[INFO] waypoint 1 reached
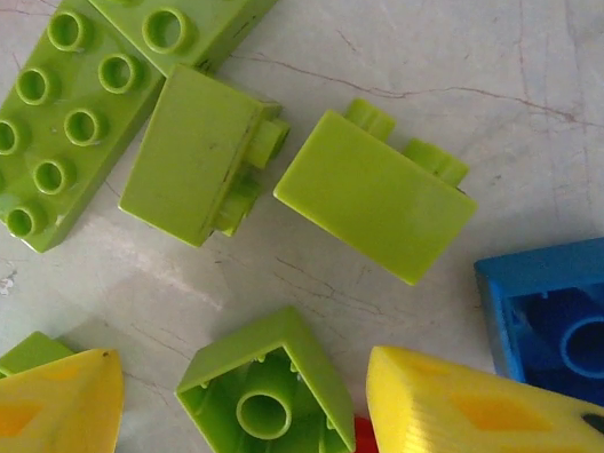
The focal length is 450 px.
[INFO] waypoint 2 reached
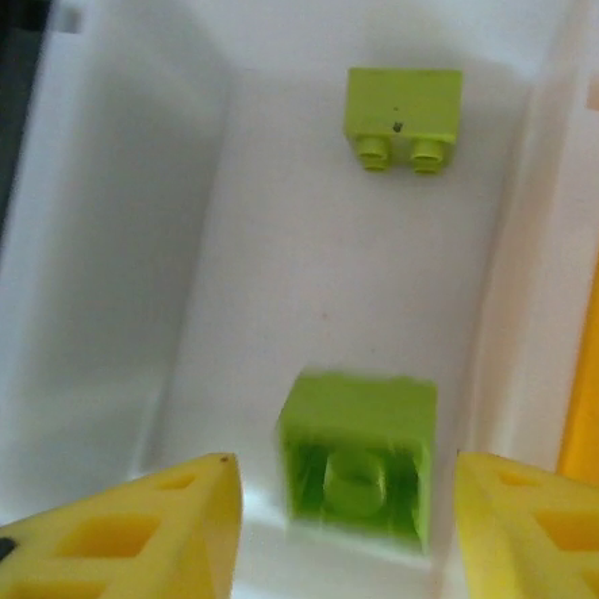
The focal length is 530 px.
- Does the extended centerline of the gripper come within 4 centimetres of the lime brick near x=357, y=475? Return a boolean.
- true
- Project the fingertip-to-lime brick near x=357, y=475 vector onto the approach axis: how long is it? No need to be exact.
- 2 centimetres
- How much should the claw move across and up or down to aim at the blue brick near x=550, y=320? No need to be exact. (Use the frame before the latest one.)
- right 6 centimetres and up 1 centimetre
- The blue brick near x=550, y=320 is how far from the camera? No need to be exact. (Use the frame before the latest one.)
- 9 centimetres
